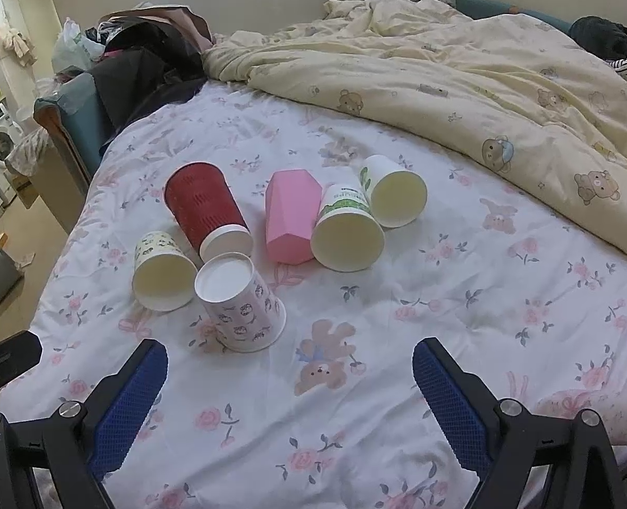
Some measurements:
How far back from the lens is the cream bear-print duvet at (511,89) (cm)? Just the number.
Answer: 48.4
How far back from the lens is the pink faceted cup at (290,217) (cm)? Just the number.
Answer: 32.6
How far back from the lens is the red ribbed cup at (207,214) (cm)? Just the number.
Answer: 33.7
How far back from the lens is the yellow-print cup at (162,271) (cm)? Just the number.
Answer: 29.5
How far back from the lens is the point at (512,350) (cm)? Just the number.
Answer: 23.4
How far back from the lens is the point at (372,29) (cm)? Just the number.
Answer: 96.3
